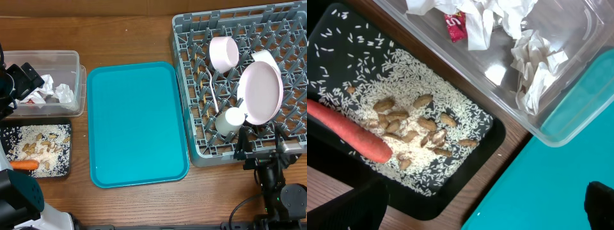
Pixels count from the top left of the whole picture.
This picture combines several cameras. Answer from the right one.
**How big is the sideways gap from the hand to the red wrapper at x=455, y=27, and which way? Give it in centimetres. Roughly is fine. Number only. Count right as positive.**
-3

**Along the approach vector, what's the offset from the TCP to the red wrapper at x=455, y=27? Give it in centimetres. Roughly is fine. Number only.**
18

